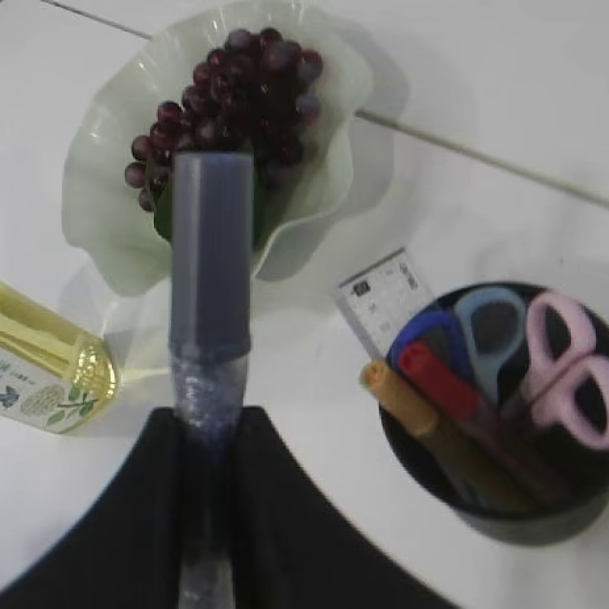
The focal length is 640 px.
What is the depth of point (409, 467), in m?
0.231
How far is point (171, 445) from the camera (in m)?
0.101
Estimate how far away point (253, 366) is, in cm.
39.0
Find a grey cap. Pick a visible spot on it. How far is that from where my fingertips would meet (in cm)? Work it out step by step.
Where the fingertips would meet: pixel (204, 426), depth: about 12.1 cm
Grey cap: pixel (215, 183), depth: about 9.8 cm
Forward = object depth - fingertip depth = 9.8 - 12.1 = -2.3 cm
Right of the fingertips: about 0.2 cm
Down from the fingertips: about -4.2 cm
Straight-line distance = sqrt(forward^2 + right^2 + down^2) = sqrt((-2.3)^2 + 0.2^2 + (-4.2)^2) = 4.8 cm
